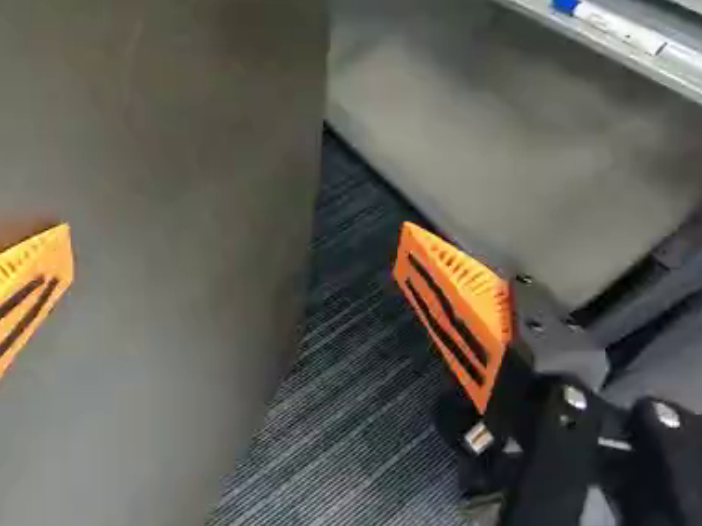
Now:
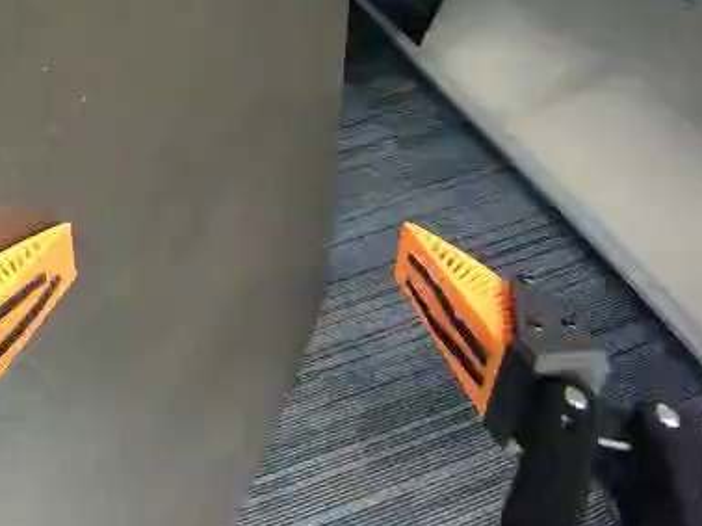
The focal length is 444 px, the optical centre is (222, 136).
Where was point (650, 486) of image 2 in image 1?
on the gripper
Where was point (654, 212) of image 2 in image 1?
[427, 145]
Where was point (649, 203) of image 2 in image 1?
[422, 138]
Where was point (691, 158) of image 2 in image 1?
[440, 95]
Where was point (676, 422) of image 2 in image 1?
on the gripper
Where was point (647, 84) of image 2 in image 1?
[401, 39]
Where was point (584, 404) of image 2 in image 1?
on the gripper
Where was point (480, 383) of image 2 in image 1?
on the gripper
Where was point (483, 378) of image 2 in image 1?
on the gripper
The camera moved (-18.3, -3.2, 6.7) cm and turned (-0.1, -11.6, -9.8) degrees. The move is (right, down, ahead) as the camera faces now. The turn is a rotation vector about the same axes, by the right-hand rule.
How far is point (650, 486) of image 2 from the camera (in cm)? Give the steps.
Same point in image 1: it moves with the camera, so can't triangulate
Depth by eye ≈ 9.2 cm
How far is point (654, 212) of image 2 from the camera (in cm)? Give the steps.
Same point in image 1: (427, 145)
Lens distortion: too large to triangulate
Depth by eye ≈ 86.4 cm
